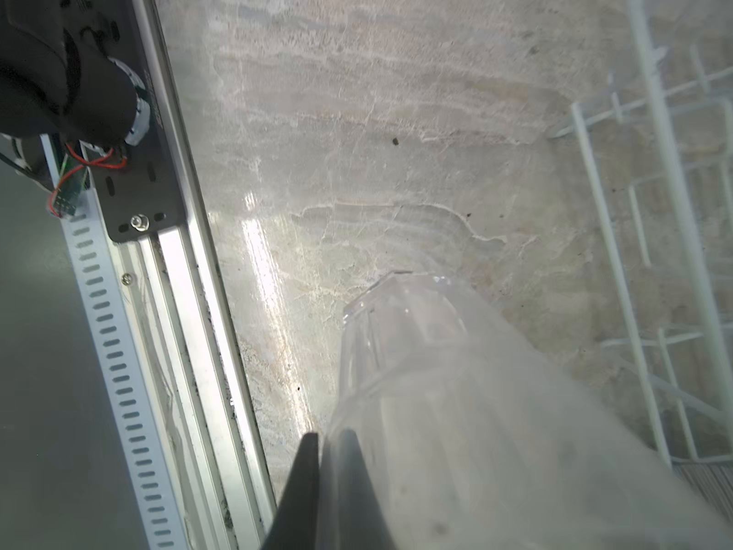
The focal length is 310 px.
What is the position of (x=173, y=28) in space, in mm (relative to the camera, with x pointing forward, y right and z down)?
(237, -160, -192)

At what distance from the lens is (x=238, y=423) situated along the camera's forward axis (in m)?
0.264

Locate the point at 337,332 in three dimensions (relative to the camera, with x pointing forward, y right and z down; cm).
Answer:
(25.5, -2.6, 4.5)

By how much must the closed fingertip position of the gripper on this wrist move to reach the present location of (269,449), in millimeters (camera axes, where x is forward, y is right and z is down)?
(171, -74, 95)

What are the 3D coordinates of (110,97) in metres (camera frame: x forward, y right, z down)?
(0.198, -0.182, -0.118)

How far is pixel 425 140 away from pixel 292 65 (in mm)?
119

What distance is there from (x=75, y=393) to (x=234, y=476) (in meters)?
0.170

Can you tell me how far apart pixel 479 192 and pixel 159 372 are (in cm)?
30.6

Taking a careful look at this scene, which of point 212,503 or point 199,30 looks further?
point 212,503

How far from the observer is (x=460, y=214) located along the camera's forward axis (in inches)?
9.71

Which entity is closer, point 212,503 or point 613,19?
point 613,19

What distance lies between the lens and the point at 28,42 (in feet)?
0.427

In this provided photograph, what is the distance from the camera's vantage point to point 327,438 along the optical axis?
0.809 feet

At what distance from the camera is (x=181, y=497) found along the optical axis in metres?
0.267

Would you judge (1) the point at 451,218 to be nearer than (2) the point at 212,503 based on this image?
Yes

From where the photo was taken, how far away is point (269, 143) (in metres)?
0.244

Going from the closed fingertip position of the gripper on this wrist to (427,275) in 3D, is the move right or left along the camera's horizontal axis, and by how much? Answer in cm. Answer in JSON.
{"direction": "right", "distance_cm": 5.9}

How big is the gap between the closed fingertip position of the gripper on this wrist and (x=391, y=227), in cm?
17.9

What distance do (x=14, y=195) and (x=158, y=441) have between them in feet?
0.829

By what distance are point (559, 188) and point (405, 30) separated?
0.158 m

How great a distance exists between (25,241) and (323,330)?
11.43 inches

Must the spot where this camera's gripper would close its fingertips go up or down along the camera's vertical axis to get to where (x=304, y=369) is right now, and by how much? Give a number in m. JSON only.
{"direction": "down", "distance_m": 0.025}

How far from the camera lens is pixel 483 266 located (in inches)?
9.83

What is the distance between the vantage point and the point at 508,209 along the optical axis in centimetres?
24.6

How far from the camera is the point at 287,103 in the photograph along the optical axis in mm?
241
